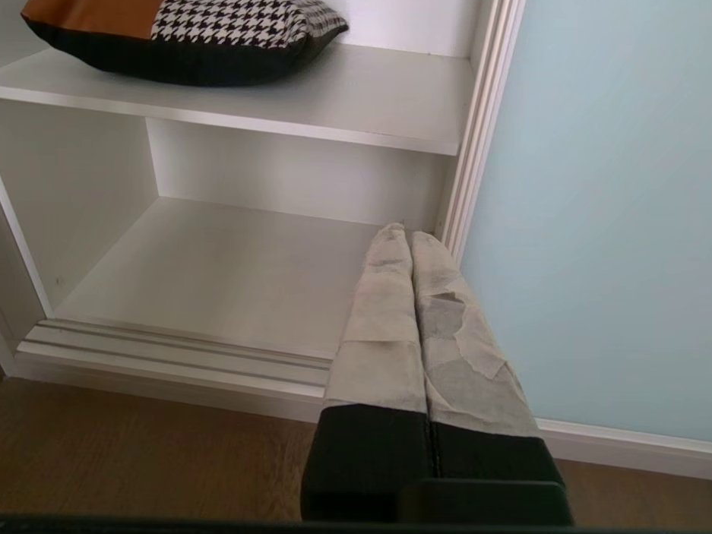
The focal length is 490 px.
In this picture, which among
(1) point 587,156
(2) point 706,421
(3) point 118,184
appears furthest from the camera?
(3) point 118,184

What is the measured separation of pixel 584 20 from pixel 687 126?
167mm

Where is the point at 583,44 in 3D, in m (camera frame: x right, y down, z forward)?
(0.231, -0.226, 0.492)

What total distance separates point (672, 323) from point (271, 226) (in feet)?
2.967

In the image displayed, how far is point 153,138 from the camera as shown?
1236 mm

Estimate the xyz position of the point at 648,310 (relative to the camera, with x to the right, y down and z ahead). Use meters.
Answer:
(0.403, 0.059, 0.668)

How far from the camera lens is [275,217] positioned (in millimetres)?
1296

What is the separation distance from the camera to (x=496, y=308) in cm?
70.7

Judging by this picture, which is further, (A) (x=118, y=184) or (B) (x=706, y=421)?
(A) (x=118, y=184)

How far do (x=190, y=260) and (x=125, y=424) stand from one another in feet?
1.288

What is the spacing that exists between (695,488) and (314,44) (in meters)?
1.009

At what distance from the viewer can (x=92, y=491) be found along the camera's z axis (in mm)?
791

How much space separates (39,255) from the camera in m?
0.910

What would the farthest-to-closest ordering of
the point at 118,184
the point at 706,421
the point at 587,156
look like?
the point at 118,184 > the point at 706,421 > the point at 587,156

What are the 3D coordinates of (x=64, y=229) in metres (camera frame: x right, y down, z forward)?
(-0.580, -0.076, 0.970)

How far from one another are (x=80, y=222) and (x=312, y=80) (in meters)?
0.580

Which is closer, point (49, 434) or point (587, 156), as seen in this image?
point (587, 156)

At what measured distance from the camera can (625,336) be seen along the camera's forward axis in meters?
0.700

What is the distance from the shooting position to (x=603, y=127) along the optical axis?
53.7 centimetres

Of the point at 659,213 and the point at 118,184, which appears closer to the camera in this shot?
the point at 659,213

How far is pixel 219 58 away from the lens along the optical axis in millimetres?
688

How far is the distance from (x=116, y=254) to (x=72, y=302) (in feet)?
0.532

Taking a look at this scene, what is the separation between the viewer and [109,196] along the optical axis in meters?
1.098
